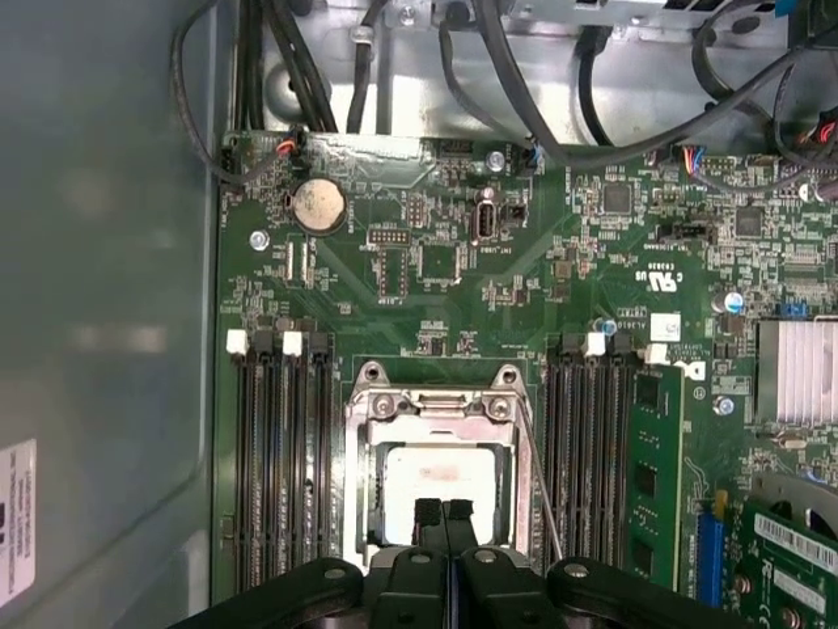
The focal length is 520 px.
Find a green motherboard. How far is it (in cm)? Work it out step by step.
Pixel: (440, 261)
Opposite edges: (216, 367), (756, 372)
Span in pixels = √((756 - 216)² + (372 - 367)²) = 540 px
Physical span ≈ 22.4 cm
Depth = focal length · physical span / span in pixels = 520 · 22.4 / 540 = 21.6 cm
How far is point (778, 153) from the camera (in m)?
0.22
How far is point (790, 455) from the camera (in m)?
0.22
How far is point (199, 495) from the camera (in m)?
0.20
